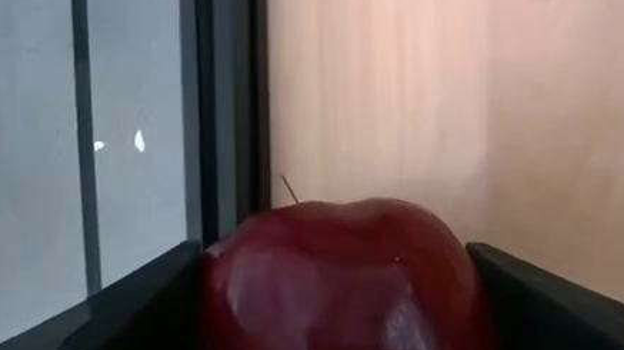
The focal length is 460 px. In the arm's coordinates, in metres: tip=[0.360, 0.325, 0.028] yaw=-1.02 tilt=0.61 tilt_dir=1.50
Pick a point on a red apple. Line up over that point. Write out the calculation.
Red apple: pixel (336, 317)
Going straight down, the gripper lands at: (340, 266)
Error right in the picture ≈ 0.015 m
Error up in the picture ≈ -0.001 m
Picture right, in the arm's axes = (cos(yaw), sin(yaw)) = (cos(-1.02), sin(-1.02)) = (0.523, -0.852)
Picture up, in the arm's axes = (-sin(yaw), cos(yaw)) = (0.852, 0.523)
Move = error right × picture right + error up × picture up = 0.015 × (0.523, -0.852) + (-0.001) × (0.852, 0.523) = (0.007, -0.013) m
New position = tip + move = (0.360, 0.325) + (0.007, -0.013) = (0.367, 0.312) m
Length of the move = √(0.007² + (-0.013)²) = 0.015 m
Lined up before the move (within 0.02 m)? 0.015 < 0.02, so yes
